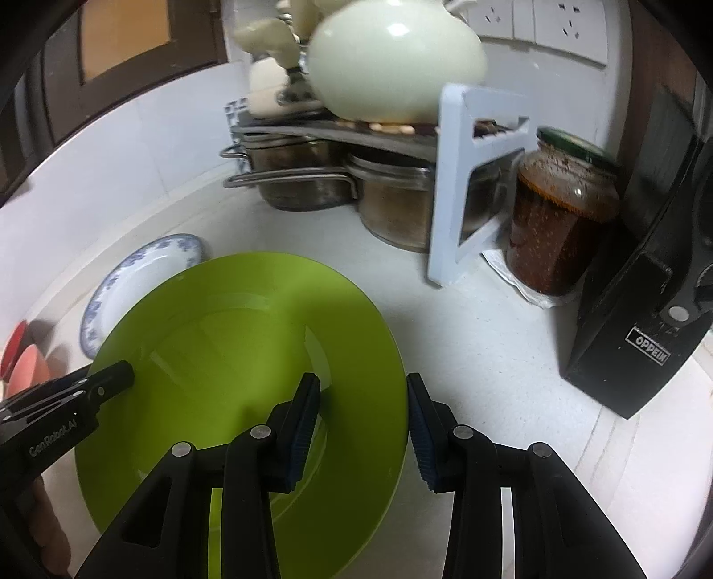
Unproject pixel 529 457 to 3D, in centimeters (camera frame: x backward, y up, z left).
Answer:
(-6.1, -4.4, -5.0)

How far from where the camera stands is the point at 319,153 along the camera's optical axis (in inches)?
11.18

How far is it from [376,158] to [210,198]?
1.075 ft

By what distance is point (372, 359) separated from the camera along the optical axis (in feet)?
0.398

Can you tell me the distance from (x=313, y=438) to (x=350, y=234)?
236mm

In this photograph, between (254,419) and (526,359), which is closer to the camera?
(254,419)

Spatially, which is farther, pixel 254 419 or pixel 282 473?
pixel 254 419

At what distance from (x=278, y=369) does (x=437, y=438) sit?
97 mm

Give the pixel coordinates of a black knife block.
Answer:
(641,321)

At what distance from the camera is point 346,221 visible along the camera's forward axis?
1.056 ft

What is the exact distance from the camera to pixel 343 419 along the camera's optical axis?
0.361 ft

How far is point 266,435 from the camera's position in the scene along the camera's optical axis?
7.2 cm

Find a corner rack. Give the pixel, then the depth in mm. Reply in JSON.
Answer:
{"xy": [454, 186], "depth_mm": 150}

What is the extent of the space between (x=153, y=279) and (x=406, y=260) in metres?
0.314

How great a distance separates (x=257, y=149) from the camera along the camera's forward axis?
11.45 inches

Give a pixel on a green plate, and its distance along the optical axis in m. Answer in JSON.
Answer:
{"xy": [223, 334], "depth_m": 0.157}

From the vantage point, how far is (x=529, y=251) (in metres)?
0.206

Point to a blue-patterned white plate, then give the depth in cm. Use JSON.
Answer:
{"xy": [133, 276], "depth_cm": 29.2}

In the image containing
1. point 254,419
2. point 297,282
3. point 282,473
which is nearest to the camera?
point 282,473

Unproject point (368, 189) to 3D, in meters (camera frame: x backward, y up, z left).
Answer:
(-0.249, 0.113, -0.007)

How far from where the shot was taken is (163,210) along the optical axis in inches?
13.43
